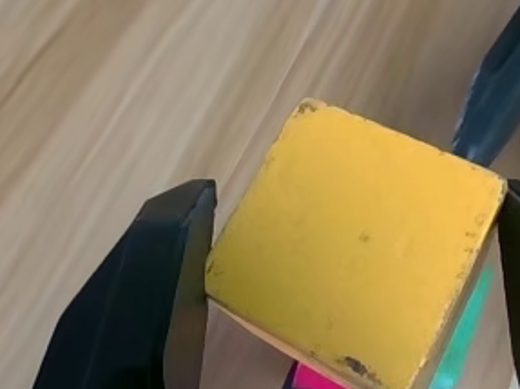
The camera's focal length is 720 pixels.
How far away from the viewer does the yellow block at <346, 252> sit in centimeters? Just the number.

11.5

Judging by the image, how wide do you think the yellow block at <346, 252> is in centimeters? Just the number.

4.0

